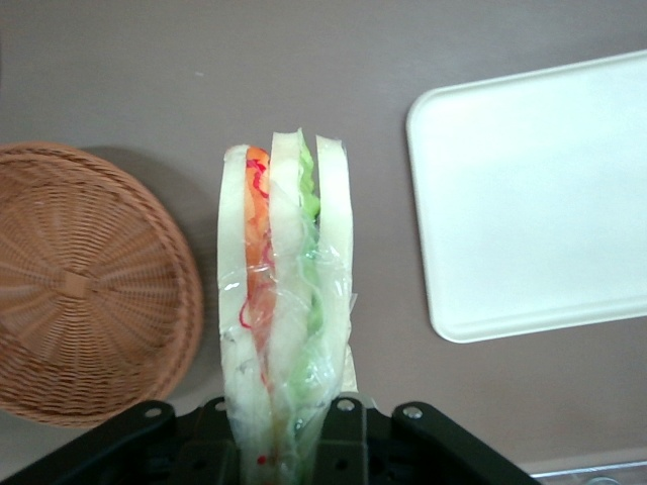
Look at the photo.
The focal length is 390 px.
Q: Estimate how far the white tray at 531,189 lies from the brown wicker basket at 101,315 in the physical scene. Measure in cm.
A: About 47.2 centimetres.
